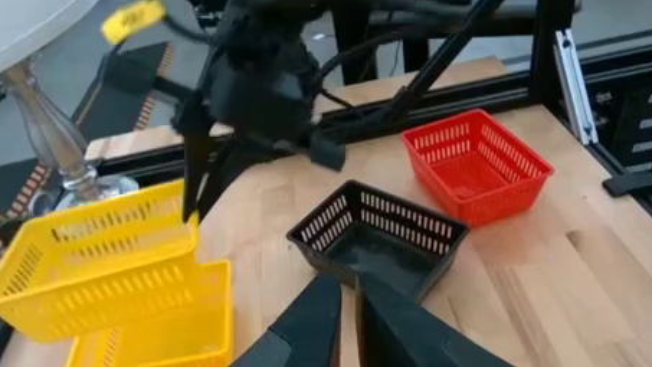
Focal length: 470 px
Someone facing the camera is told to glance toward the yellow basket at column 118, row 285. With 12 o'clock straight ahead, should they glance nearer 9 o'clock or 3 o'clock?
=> 3 o'clock
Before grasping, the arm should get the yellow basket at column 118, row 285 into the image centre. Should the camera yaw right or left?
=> left
